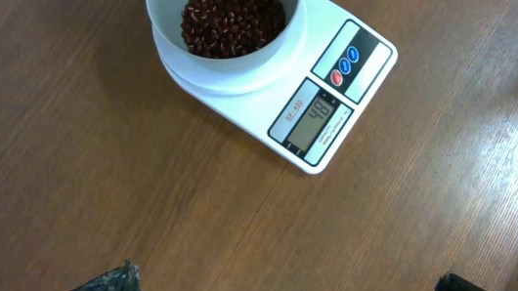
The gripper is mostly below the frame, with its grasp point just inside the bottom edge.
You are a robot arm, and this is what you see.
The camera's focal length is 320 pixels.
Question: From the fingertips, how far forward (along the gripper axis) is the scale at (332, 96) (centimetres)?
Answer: 23.2 centimetres

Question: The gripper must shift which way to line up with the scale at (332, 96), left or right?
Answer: right

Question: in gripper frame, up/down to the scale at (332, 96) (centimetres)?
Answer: 0.8 centimetres up

